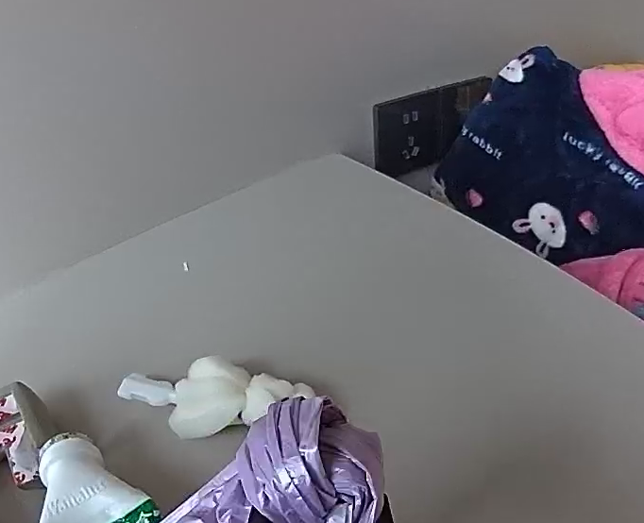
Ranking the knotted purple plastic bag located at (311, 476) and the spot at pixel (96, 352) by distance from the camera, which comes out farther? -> the spot at pixel (96, 352)
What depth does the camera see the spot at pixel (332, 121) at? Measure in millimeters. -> approx. 538 millimeters
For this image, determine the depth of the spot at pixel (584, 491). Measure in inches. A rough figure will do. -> approx. 10 inches
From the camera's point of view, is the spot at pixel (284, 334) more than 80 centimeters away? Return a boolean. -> false
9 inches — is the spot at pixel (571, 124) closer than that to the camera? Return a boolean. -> false
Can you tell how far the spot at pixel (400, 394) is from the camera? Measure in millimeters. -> approx. 304 millimeters
